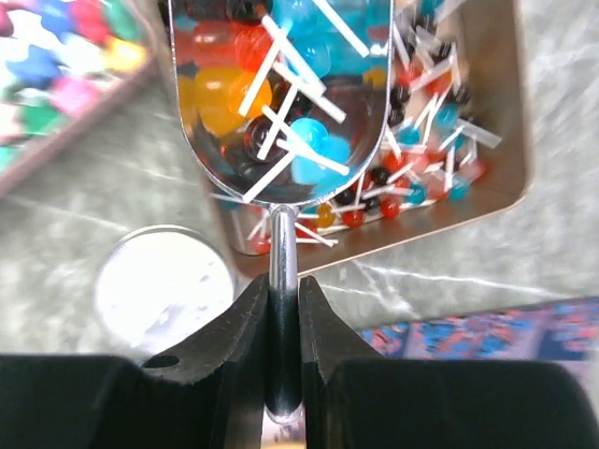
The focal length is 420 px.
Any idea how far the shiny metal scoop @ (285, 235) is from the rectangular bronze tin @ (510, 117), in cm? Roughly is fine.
19 centimeters.
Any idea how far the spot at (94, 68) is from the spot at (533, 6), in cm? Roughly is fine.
28 centimeters.
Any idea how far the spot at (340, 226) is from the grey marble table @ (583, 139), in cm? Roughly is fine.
20 centimeters.
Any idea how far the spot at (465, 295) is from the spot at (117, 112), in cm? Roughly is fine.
27 centimeters.
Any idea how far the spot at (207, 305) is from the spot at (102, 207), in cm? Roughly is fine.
9 centimeters.
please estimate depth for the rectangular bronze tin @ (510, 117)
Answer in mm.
252 millimeters.
